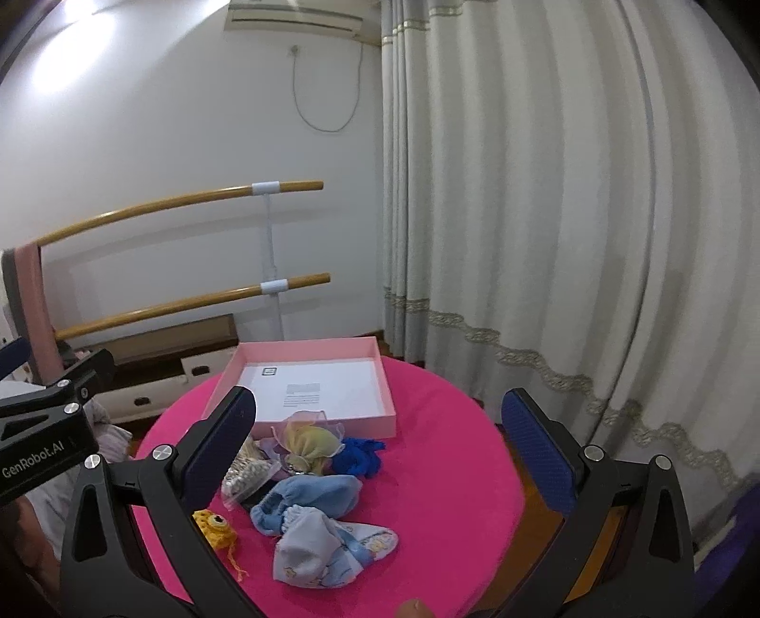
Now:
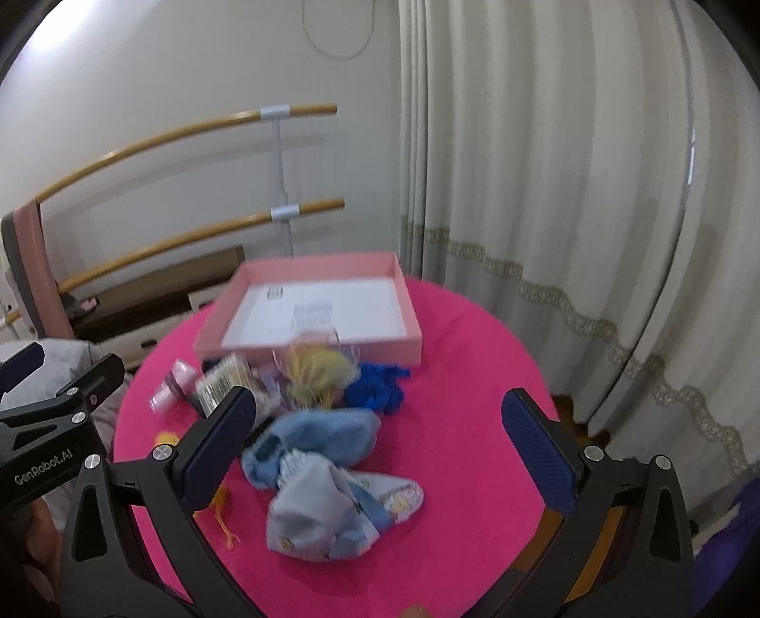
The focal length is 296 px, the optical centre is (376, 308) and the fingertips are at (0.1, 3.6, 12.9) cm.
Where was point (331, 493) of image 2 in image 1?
[324, 534]
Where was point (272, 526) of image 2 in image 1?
[278, 559]
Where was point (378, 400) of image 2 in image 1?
[360, 468]
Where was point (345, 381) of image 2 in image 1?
[332, 452]
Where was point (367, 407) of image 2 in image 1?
[350, 474]
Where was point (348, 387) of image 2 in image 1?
[335, 457]
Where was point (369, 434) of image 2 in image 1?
[352, 493]
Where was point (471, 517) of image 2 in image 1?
[439, 555]
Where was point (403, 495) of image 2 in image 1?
[380, 538]
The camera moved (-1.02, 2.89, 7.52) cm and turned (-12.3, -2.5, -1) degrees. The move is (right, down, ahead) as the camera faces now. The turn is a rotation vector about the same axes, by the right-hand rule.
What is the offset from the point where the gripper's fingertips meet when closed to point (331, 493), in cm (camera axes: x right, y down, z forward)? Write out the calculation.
Same point in image 1: (324, 534)
Lens distortion: too large to triangulate
Depth by eye ≈ 16.9 cm
Right of the camera ≈ -3.0 cm
Down from the camera ≈ 12.4 cm
From the fingertips = (right, down, depth) - fingertips = (-3.0, 12.4, 16.9) - (0.1, 3.6, 12.9) = (-3.1, 8.8, 4.0) cm
Between the fingers? no
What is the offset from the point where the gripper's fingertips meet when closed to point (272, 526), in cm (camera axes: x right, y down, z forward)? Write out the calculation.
Same point in image 1: (278, 559)
Lens distortion: too large to triangulate
Depth by eye ≈ 15.7 cm
Right of the camera ≈ -7.4 cm
Down from the camera ≈ 15.4 cm
From the fingertips = (right, down, depth) - fingertips = (-7.4, 15.4, 15.7) - (0.1, 3.6, 12.9) = (-7.5, 11.8, 2.8) cm
Between the fingers? no
